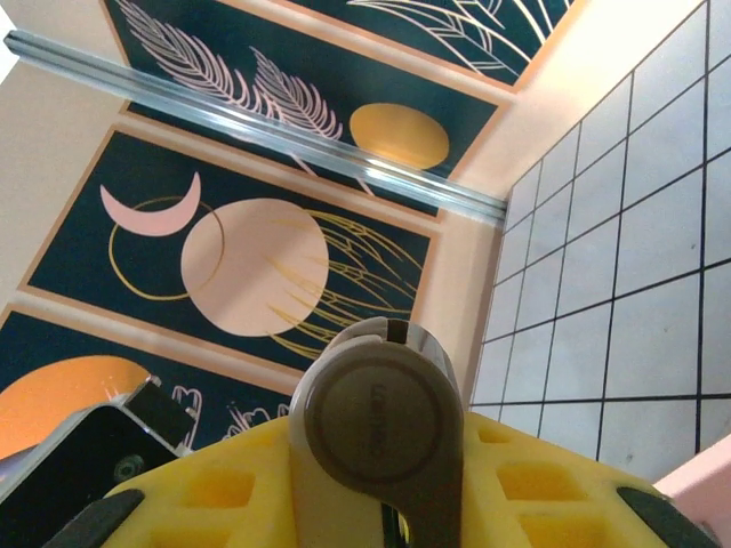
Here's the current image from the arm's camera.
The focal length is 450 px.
How far does the camera sit from pixel 47,183? Report lengths in inches. Leave out the unit.
30.4
ok so pixel 483,256 and pixel 675,404, which one is further away from the camera in this shot
pixel 483,256
Say how far pixel 47,183 is from pixel 483,256. Report lengths in inches. Leave out the unit.
31.2
how far away is pixel 382,290 from the camera in this shot
Report lengths in inches. Leave out the unit.
32.0
